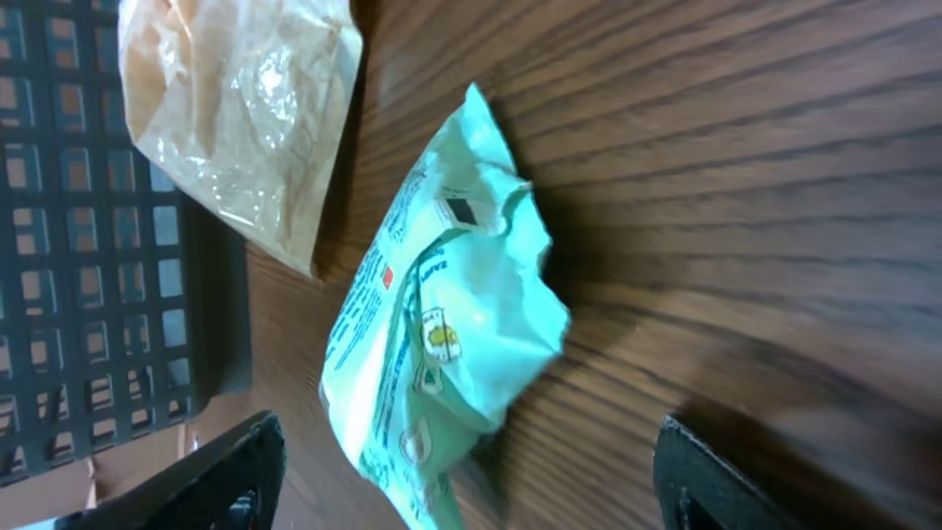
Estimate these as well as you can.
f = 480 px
Direction to move the gripper sideways, away from the tan bag near column 240, row 65: right.
Moving the tan bag near column 240, row 65 over to the teal packet near column 452, row 321 requires a horizontal shift in the frame to the right.
Vertical direction in the photo, the teal packet near column 452, row 321 to the tan bag near column 240, row 65: up.
toward the tan bag near column 240, row 65, the camera-relative depth direction for the teal packet near column 452, row 321: farther
